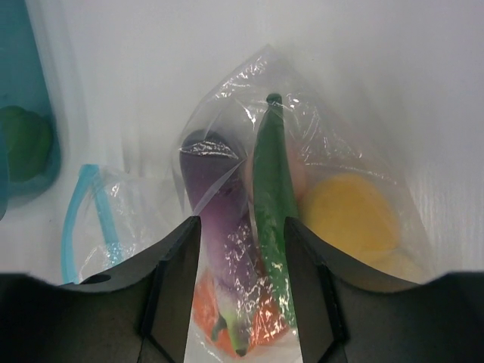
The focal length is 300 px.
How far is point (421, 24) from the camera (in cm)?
19.9
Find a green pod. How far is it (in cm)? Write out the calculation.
Position in the image: (274, 200)
Endpoints: (255, 212), (296, 208)
Apparent size = sqrt((296 - 255)^2 + (212 - 208)^2) = 41 px
Actual size ≈ 2.6 cm
Depth = focal length * actual size / apparent size = 300 * 2.6 / 41 = 19.0 cm
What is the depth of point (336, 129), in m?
0.228
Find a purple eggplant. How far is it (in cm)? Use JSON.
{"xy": [210, 162], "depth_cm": 20.2}
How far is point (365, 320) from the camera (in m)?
0.053
